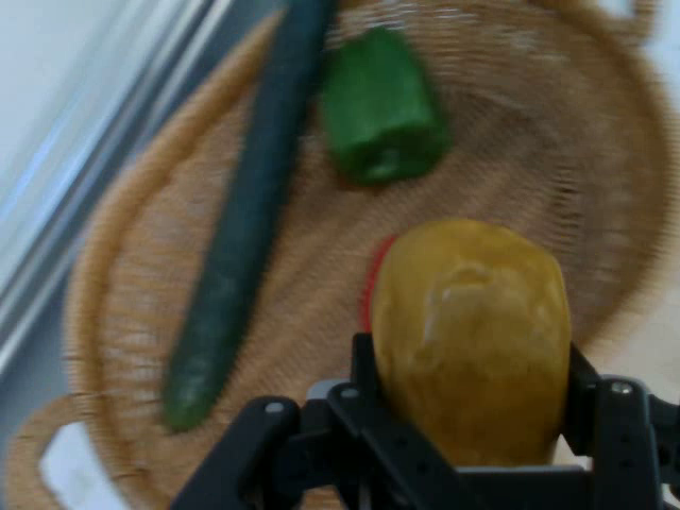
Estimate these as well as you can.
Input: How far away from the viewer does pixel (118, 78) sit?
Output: 0.646 meters
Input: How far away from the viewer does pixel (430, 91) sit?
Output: 0.376 meters
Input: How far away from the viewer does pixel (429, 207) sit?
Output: 0.385 meters
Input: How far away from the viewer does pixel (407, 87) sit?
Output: 0.363 meters
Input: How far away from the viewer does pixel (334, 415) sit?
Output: 0.129 meters
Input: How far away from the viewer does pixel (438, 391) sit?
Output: 0.144 meters
